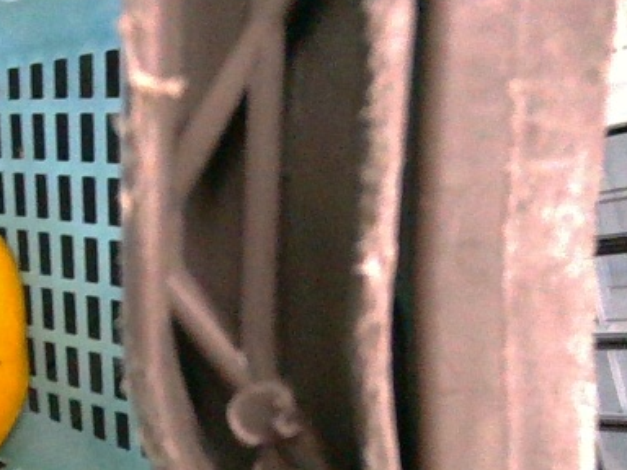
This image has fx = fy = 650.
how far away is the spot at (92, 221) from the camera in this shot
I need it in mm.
275 mm or so.
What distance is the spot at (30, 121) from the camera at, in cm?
28.6 cm from the camera.
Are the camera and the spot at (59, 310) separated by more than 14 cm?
Yes
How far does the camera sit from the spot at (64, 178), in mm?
Somewhere near 280 mm.
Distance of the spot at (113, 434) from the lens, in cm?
Looks like 28.6 cm.
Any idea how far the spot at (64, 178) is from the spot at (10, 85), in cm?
approx 5.1 cm
